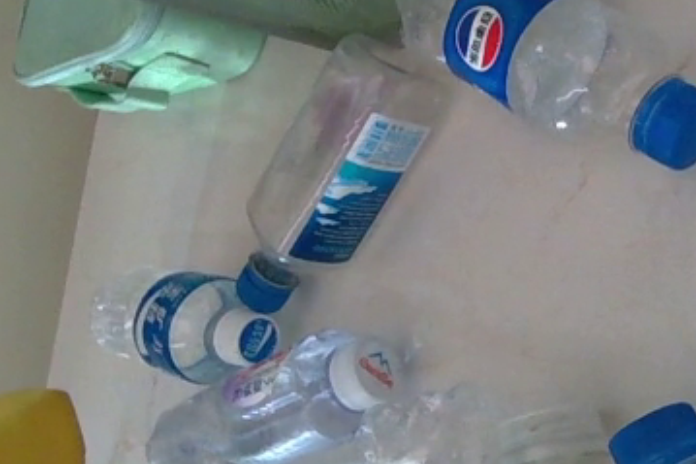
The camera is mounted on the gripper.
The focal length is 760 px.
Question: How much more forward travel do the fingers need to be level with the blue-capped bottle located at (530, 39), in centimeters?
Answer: 21.3

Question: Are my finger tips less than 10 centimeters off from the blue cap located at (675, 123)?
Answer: nope

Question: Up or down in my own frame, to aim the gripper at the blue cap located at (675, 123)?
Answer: down

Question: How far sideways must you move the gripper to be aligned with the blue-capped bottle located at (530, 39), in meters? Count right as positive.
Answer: +0.029

